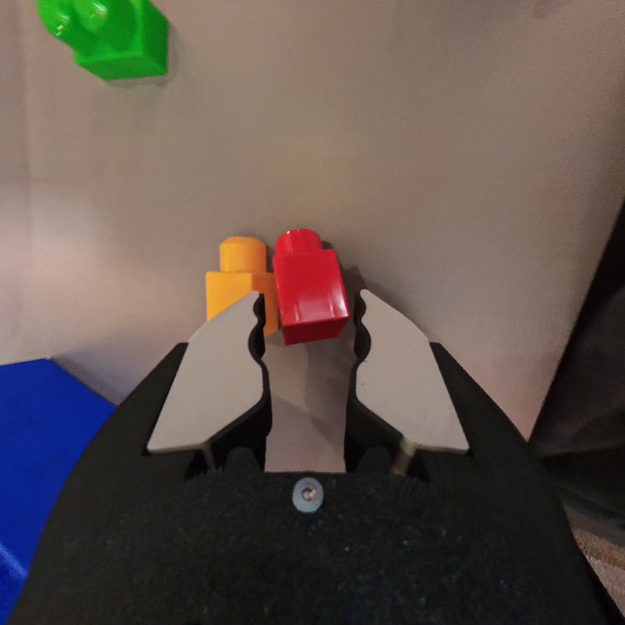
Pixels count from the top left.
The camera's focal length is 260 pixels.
Query: does the camera sit more than 7.9 cm from the spot at pixel (622, 289)
Result: Yep
Query: Give me the range from the camera to the spot at pixel (134, 249).
Result: 21.1 cm
Query: delta depth the spot at pixel (264, 29) vs the spot at pixel (526, 215)?
Result: 2.8 cm
Query: distance camera the spot at pixel (74, 264)
Result: 23.8 cm
Query: What's the camera depth reading for the spot at pixel (338, 368)?
Result: 16.6 cm
Query: Estimate how far from the lens the spot at pixel (264, 132) is.
Result: 16.0 cm
Query: The spot at pixel (526, 215) and the spot at pixel (264, 132): distance?
Result: 14.9 cm
